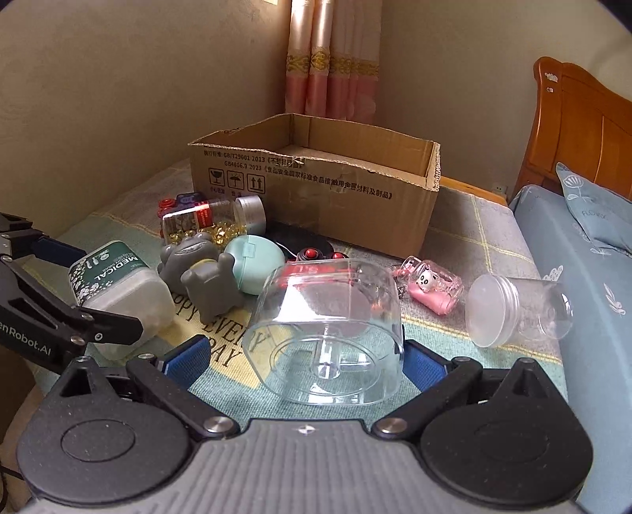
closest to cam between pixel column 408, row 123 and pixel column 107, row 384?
Pixel column 107, row 384 sits closer.

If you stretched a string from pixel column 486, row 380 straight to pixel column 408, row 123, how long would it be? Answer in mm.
Looks like 1388 millimeters.

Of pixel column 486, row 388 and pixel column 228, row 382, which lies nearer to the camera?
It's pixel column 486, row 388.

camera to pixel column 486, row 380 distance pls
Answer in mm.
It's roughly 77 millimeters from the lens.

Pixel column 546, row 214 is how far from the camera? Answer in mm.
Its depth is about 727 millimeters.

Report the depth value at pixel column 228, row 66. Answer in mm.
Somewhere near 499 millimeters.

